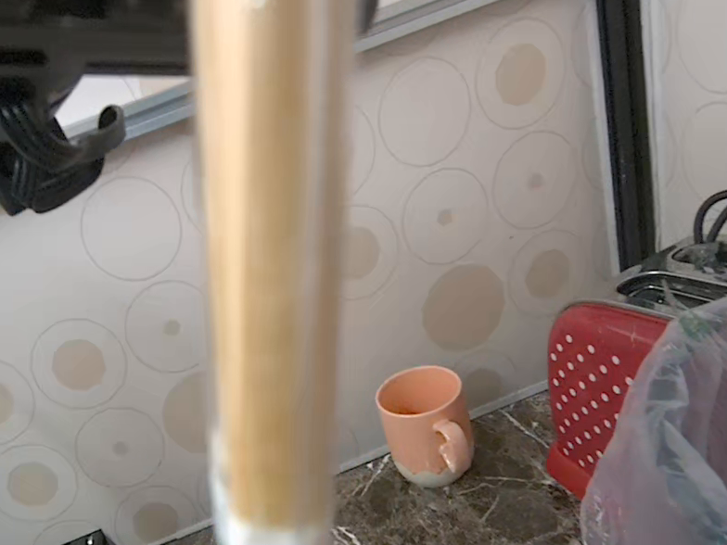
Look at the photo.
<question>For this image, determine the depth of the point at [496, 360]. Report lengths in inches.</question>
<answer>approximately 32.2 in</answer>
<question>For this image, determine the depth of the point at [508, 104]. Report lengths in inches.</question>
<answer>approximately 28.8 in</answer>
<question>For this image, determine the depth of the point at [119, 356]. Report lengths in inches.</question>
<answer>approximately 26.3 in</answer>
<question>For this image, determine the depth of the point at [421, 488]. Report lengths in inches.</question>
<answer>approximately 25.9 in</answer>
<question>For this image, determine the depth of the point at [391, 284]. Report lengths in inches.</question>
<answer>approximately 29.4 in</answer>
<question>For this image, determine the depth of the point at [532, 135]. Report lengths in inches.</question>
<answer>approximately 29.6 in</answer>
